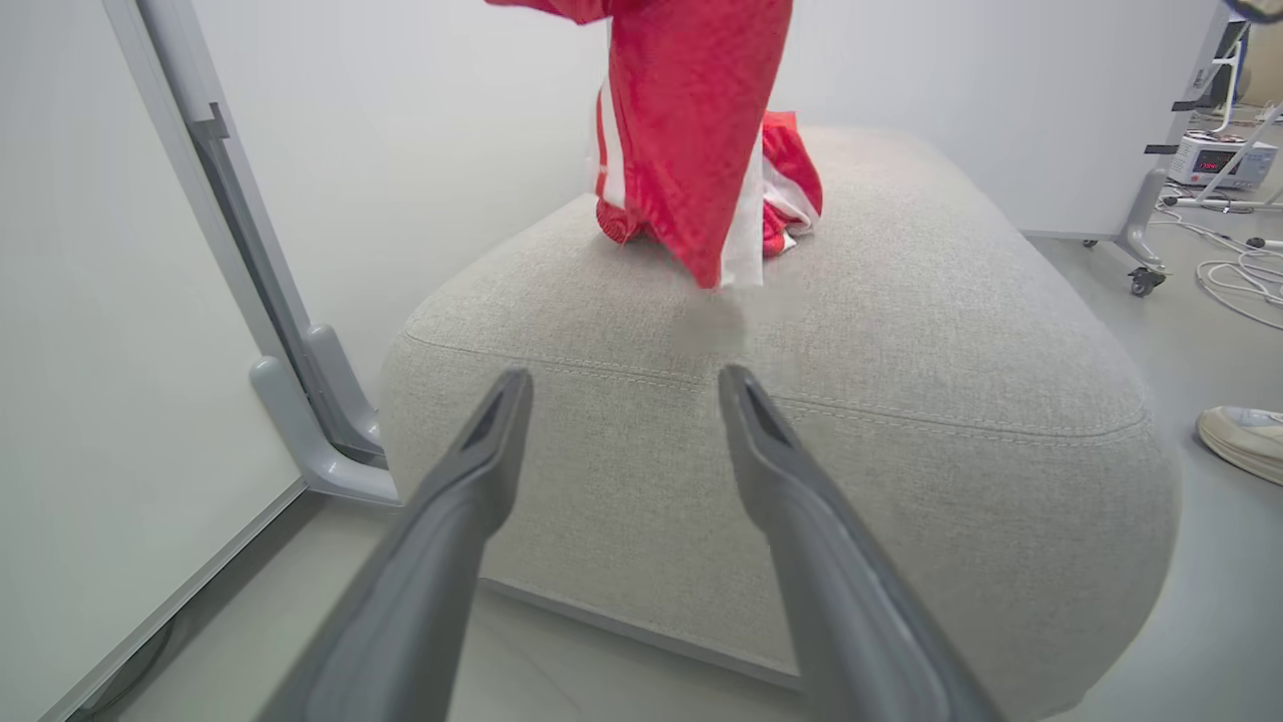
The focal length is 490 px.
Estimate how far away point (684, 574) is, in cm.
32.9
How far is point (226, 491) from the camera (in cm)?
51.7
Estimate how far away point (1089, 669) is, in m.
0.266
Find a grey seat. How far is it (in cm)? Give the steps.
Pixel: (901, 332)
Edges: (401, 329), (1174, 466)
Apparent size = sqrt((1174 - 401)^2 + (466 - 329)^2) = 785 px
True size ≈ 49.8 cm
Distance = focal length * true size / apparent size = 490 * 49.8 / 785 = 31.1 cm
